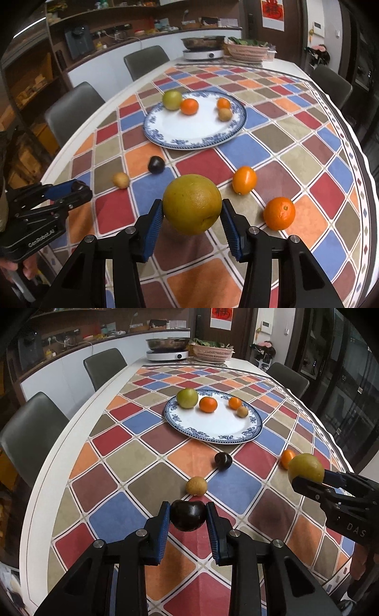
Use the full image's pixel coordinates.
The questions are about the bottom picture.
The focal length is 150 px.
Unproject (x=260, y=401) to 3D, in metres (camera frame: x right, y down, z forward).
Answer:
(0.233, -0.216, 0.386)

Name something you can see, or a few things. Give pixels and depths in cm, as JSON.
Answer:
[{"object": "steel pan", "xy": [167, 348], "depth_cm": 57.9}, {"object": "table", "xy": [78, 421], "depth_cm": 29.5}, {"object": "blue-rimmed white plate", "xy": [213, 426], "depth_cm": 27.7}, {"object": "small tan fruit", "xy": [242, 412], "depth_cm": 29.4}, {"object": "dark plum", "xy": [188, 516], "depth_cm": 10.5}, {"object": "green apple", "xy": [187, 398], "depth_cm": 28.4}]

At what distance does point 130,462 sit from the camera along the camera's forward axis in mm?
221

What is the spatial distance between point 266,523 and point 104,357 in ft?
3.480

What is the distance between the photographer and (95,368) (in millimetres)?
541

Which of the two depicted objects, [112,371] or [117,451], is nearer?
[117,451]

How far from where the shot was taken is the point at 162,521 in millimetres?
90

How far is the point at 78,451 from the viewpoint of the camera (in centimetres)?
23.2

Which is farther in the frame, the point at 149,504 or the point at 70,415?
the point at 70,415

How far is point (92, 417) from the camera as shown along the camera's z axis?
0.301 metres

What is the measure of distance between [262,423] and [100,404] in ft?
1.432

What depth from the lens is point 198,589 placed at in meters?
0.121

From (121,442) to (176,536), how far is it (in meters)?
0.190

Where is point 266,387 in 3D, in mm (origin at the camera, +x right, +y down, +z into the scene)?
(336, -347, 487)

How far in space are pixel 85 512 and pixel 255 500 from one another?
0.245 metres

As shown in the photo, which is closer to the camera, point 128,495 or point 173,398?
point 128,495

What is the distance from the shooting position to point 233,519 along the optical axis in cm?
17.3

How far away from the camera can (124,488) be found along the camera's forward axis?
193mm
